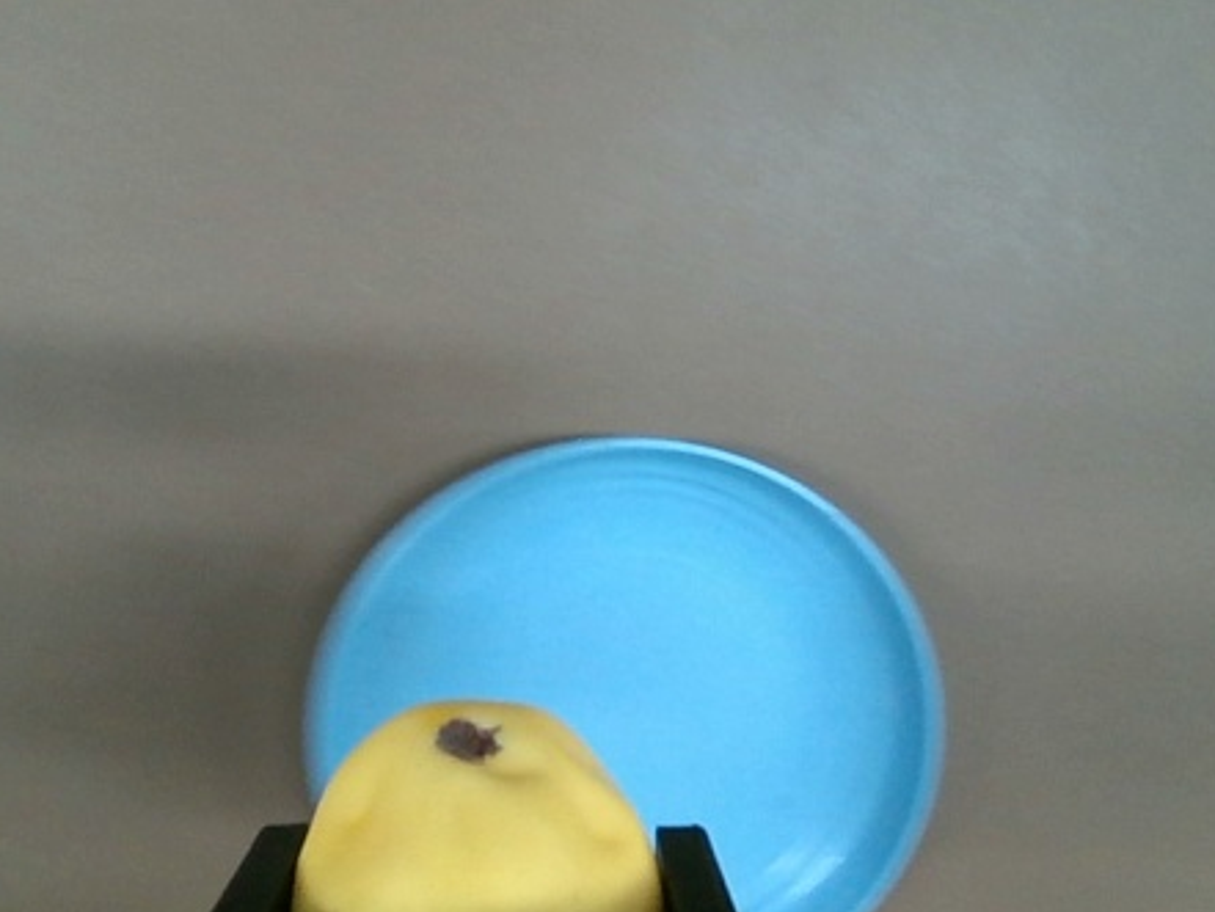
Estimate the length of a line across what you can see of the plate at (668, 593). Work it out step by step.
Real size ≈ 18.9 cm
Edge pixels: (355, 572), (939, 753)
Size in the image = √((939 − 355)² + (753 − 572)²) = 611 px
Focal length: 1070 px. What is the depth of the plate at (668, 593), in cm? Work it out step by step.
Distance from the camera = focal length × real size / size in the image = 1070 × 18.9 / 611 = 33.1 cm
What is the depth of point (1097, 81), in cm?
31.7
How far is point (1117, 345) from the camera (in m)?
0.33
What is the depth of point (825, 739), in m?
0.34
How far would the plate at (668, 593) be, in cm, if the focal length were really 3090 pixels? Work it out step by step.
Distance from the camera = focal length × real size / size in the image = 3090 × 18.9 / 611 = 95.6 cm
